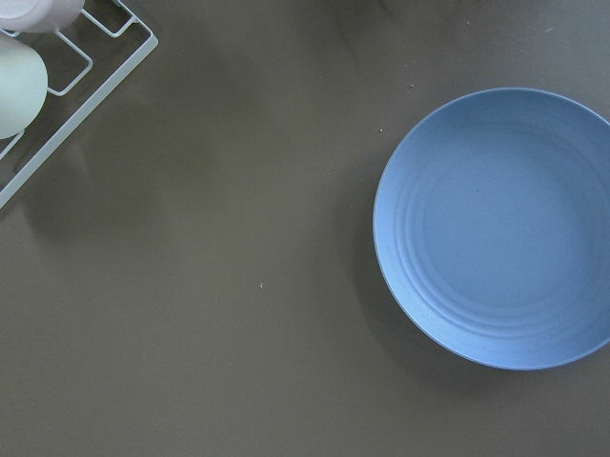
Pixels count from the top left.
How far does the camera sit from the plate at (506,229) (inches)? ~14.8 in
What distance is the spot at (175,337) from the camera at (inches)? ~15.2 in
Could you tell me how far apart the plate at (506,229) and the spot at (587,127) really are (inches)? ~4.2 in
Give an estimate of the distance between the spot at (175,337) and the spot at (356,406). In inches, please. ~6.5 in
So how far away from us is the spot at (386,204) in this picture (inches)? ~14.7 in
